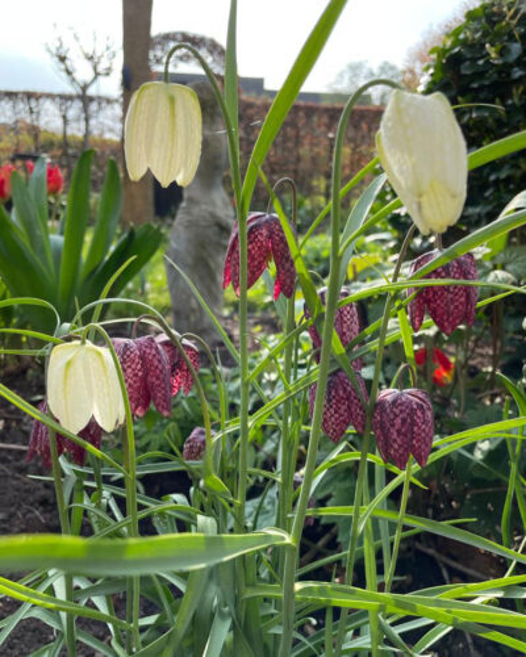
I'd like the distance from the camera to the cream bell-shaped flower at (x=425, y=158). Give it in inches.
14.3

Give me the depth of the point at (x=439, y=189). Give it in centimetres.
36.4

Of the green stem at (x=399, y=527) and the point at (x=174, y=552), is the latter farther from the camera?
No

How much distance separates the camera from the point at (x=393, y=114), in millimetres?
367

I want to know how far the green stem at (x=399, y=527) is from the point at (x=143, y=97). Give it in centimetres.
18.9

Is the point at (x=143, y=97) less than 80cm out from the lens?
Yes

